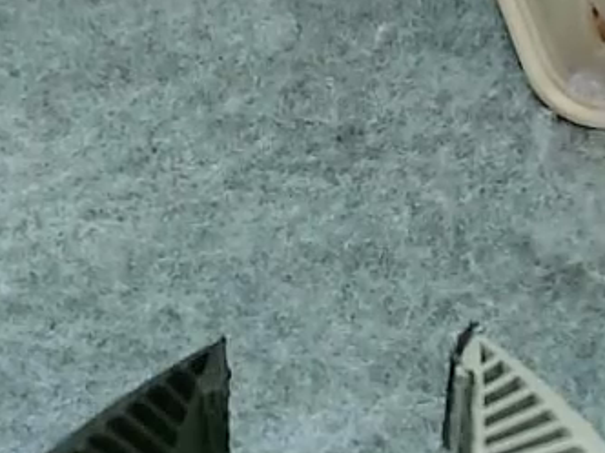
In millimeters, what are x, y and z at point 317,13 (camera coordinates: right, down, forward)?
(3, -49, 189)

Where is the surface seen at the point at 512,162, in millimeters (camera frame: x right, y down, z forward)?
(45, -14, 180)

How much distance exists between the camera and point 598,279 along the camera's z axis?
174 millimetres

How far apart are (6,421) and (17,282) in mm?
30

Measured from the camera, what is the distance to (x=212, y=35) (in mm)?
190

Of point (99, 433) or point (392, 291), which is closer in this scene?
point (99, 433)

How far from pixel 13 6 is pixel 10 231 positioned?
5.4cm

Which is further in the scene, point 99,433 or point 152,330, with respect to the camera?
point 152,330

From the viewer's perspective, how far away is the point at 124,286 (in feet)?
0.587

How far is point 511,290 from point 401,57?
0.057 metres

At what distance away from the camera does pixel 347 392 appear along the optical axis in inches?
6.79

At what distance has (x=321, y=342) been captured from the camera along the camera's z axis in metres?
0.175

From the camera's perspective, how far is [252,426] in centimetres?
17.2

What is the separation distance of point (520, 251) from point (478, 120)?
0.030 m

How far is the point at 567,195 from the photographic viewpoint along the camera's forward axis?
178mm

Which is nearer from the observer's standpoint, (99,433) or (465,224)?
(99,433)

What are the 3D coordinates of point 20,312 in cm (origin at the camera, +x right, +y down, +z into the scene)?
(-6.2, 1.9, 17.9)

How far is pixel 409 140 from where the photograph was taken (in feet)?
0.598

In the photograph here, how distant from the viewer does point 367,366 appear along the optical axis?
0.173 metres

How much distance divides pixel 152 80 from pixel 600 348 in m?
0.113

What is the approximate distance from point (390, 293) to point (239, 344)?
3.4cm
